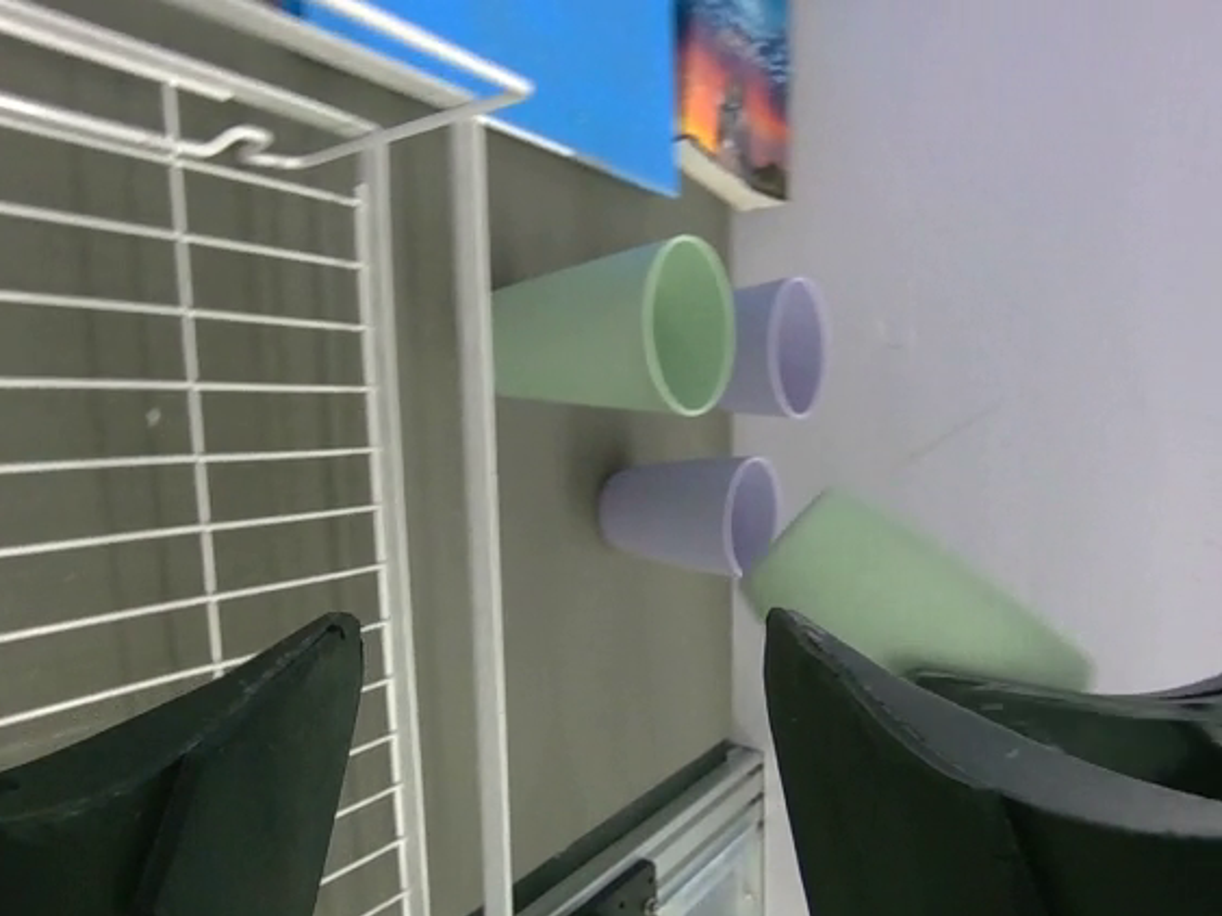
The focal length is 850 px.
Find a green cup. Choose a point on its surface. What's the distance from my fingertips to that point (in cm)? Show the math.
Where the fingertips would meet: pixel (559, 631), depth: about 14.9 cm
Green cup: pixel (621, 331), depth: about 40.0 cm
Ahead = object depth - fingertip depth = 40.0 - 14.9 = 25.1 cm
Right of the fingertips: about 3.1 cm
Down from the fingertips: about -10.9 cm
Distance = sqrt(ahead^2 + right^2 + down^2) = sqrt(25.1^2 + 3.1^2 + (-10.9)^2) = 27.5 cm
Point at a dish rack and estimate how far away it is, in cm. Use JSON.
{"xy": [124, 454], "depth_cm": 32.9}
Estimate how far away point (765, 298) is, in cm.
50.9
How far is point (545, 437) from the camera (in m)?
0.534
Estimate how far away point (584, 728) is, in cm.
58.9
